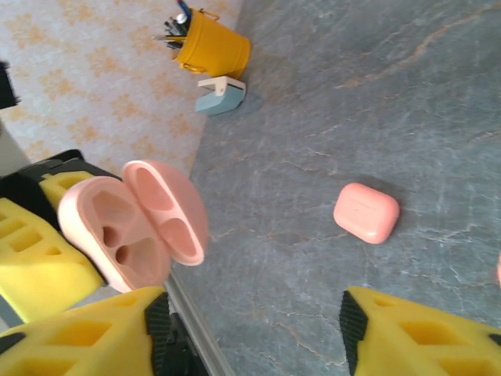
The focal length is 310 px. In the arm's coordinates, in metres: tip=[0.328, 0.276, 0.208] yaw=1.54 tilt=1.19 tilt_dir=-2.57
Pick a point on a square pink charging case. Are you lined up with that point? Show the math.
Square pink charging case: pixel (133, 223)
Where the gripper would land if lowered straight down: (499, 310)
Gap right in the picture ≈ -0.037 m
Gap up in the picture ≈ 0.028 m
Picture right, in the arm's axes = (cos(yaw), sin(yaw)) = (cos(1.54), sin(1.54)) = (0.031, 1.000)
Picture up, in the arm's axes = (-sin(yaw), cos(yaw)) = (-1.000, 0.031)
Move = gap right × picture right + gap up × picture up = -0.037 × (0.031, 1.000) + 0.028 × (-1.000, 0.031) = (-0.029, -0.036) m
Goal = tip + move = (0.328, 0.276) + (-0.029, -0.036) = (0.299, 0.240) m
Length of the move = √((-0.029)² + (-0.036)²) = 0.046 m
Lined up (within 0.02 m)? 0.046 ≥ 0.02, so no
